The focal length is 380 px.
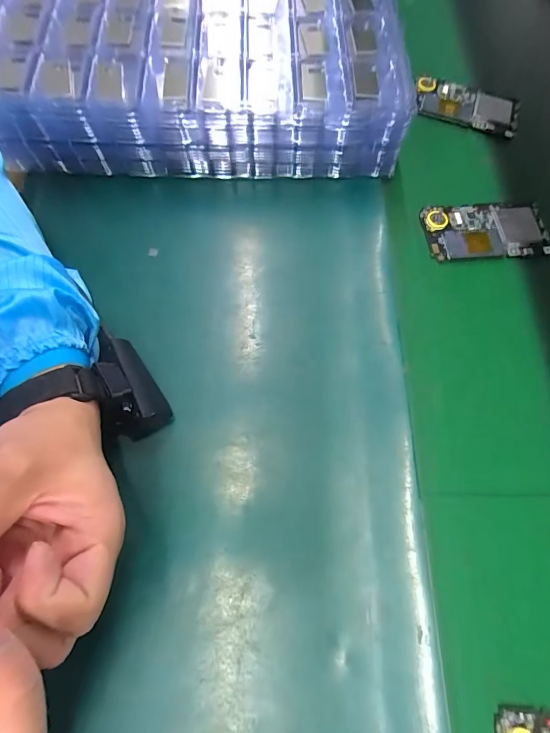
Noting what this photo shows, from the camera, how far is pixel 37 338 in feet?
0.824

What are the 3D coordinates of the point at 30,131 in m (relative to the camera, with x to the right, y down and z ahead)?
(-0.216, -0.207, 0.337)

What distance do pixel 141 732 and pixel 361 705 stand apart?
13.7cm

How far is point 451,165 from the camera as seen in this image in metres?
0.451

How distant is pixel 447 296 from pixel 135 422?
29.2 cm

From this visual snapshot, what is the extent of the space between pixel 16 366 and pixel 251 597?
0.723 ft

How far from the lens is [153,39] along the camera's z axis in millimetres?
364

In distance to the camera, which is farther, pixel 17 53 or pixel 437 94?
pixel 437 94

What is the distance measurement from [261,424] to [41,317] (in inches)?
6.80

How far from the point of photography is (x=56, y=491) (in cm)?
18.9

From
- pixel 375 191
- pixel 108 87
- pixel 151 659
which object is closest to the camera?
pixel 151 659

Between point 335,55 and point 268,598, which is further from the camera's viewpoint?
point 335,55

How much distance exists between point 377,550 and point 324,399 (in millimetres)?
115

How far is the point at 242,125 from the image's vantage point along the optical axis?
33.2 centimetres

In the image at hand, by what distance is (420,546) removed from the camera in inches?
10.40

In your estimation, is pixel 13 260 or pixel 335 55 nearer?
pixel 13 260

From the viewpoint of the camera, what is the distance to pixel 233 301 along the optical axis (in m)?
0.339

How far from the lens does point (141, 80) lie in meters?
0.336

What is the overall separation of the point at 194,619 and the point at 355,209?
376 millimetres

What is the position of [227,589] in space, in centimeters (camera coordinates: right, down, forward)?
(-3.3, 15.6, 25.9)

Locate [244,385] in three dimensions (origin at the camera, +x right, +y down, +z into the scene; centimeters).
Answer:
(-2.5, 1.6, 31.0)

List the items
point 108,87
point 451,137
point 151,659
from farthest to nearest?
1. point 451,137
2. point 108,87
3. point 151,659

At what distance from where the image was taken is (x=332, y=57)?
0.356m
